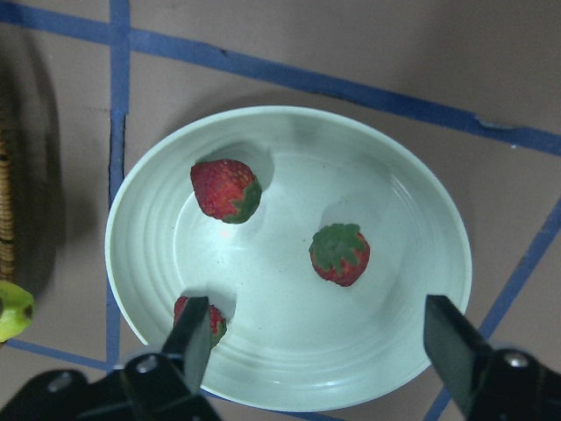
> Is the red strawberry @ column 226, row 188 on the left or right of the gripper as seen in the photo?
left
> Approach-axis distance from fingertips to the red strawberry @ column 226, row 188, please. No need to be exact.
4 cm
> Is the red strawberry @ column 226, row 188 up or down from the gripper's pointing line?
up
